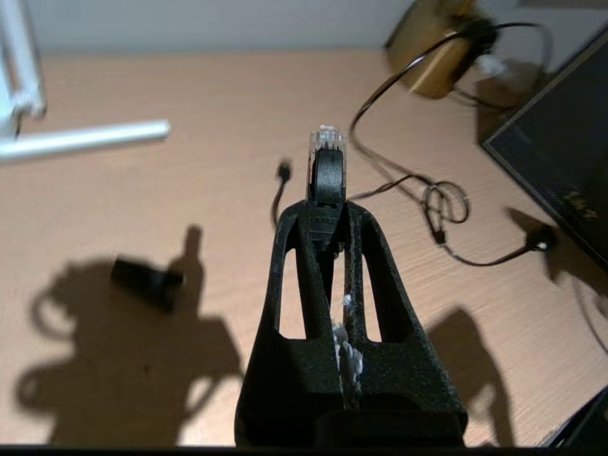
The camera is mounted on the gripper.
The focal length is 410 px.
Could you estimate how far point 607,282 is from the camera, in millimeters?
611 millimeters.
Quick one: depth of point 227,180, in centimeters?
48.6 centimeters.
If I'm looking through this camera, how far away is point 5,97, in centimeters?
38.6 centimeters.
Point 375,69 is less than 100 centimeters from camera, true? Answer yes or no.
Yes.
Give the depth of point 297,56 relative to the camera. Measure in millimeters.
646 millimeters.
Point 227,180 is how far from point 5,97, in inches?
9.1 inches.
